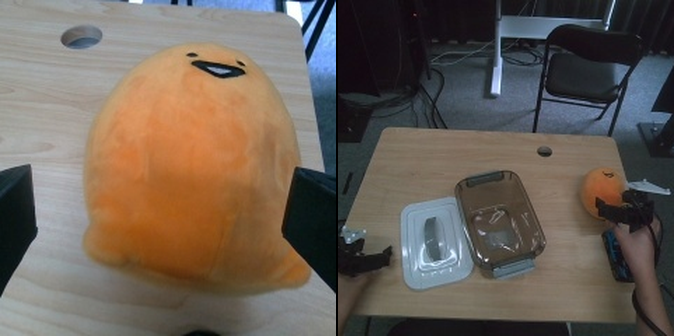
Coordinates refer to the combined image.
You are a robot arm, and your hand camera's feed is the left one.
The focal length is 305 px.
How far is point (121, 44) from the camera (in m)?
0.350
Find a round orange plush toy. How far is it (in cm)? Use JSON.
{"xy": [192, 161], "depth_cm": 13.0}
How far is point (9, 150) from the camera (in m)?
0.269
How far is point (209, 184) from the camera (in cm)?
12.8
